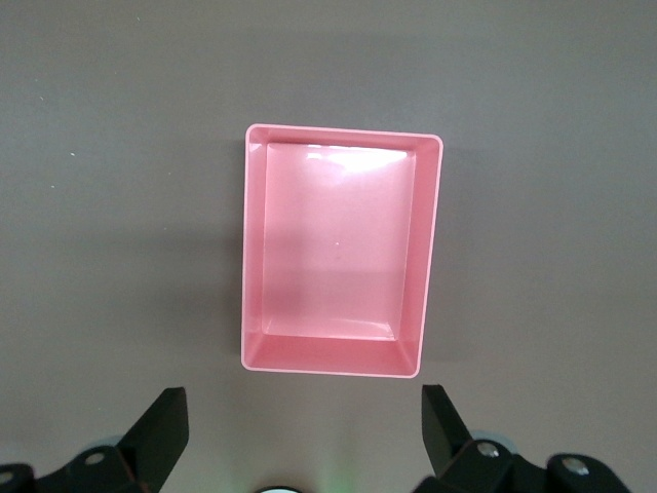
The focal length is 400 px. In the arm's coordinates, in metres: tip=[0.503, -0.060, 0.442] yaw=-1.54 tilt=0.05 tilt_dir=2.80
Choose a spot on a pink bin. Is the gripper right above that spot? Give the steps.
Pink bin: pixel (339, 252)
Where the gripper would land: (326, 239)
Offset right in the picture ≈ 0.019 m
Offset up in the picture ≈ -0.020 m
Picture right, in the arm's axes = (cos(yaw), sin(yaw)) = (cos(-1.54), sin(-1.54)) = (0.031, -1.000)
Picture up, in the arm's axes = (-sin(yaw), cos(yaw)) = (1.000, 0.031)
Move = offset right · picture right + offset up · picture up = 0.019 · (0.031, -1.000) + (-0.020) · (1.000, 0.031) = (-0.019, -0.020) m
Target = tip + move = (0.503, -0.060) + (-0.019, -0.020) = (0.484, -0.080) m
Length of the move = √((-0.019)² + (-0.020)²) = 0.028 m
Lined up (within 0.02 m)? 0.028 ≥ 0.02, so no
